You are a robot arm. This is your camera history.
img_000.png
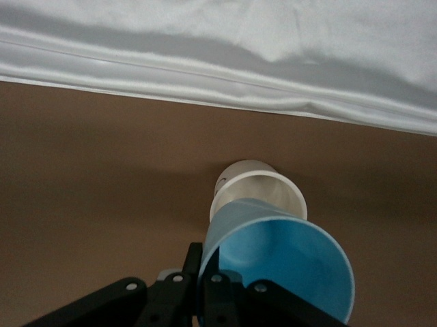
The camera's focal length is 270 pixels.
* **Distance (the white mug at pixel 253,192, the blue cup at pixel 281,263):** 15 centimetres
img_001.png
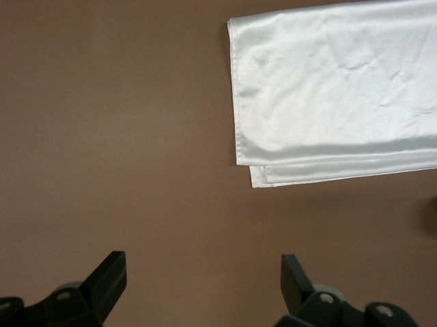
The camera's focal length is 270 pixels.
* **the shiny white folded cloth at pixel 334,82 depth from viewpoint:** 56 centimetres
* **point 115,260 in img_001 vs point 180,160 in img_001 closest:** Point 115,260 in img_001
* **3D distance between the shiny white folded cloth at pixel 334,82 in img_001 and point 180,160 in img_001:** 37 centimetres
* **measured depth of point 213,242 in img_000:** 13 centimetres
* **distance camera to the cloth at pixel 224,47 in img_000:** 29 centimetres
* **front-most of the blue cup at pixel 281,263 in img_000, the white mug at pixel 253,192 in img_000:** The blue cup
